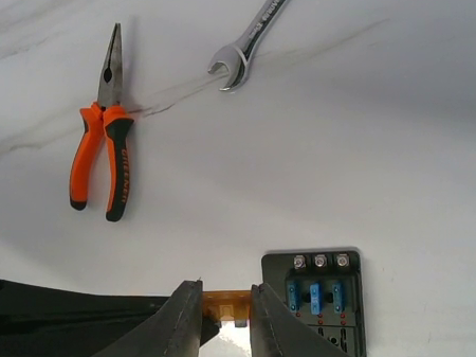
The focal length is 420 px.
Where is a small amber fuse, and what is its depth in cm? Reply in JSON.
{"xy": [226, 306], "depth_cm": 15.0}
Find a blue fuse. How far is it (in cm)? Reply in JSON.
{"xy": [316, 290], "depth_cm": 26.8}
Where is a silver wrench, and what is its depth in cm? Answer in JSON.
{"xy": [234, 57], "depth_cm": 30.0}
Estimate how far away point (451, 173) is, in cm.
25.0
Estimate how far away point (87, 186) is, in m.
0.377
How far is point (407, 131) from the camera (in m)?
0.258
